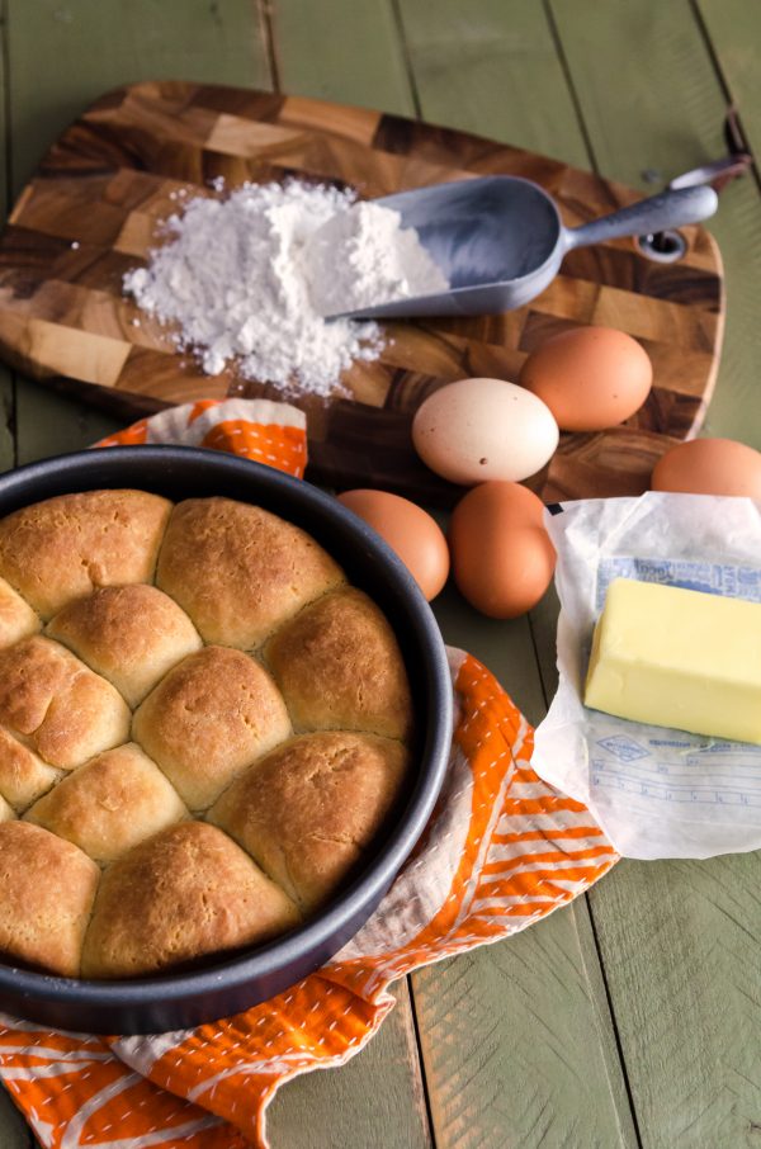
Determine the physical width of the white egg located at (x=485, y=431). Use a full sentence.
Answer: Side to side, the width of the white egg located at (x=485, y=431) is about 4.0cm.
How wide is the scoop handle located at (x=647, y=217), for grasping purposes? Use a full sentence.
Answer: A gripper closing on the scoop handle located at (x=647, y=217) needs an opening of about 1.5cm.
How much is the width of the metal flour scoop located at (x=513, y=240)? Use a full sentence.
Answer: A grasp on the metal flour scoop located at (x=513, y=240) requires a jaw opening of about 5.5cm.
